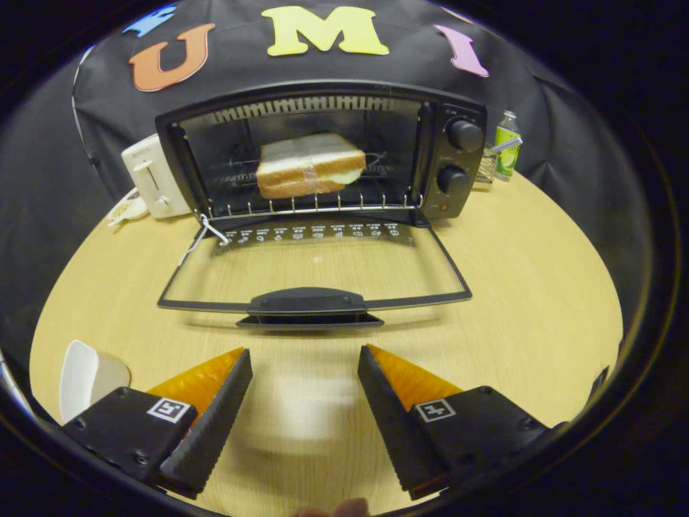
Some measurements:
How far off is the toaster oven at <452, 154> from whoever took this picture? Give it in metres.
0.210 meters
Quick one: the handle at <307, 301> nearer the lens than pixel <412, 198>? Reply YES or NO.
YES
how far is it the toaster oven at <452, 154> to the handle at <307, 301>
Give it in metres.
0.230 meters
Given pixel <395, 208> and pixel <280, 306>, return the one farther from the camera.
pixel <395, 208>
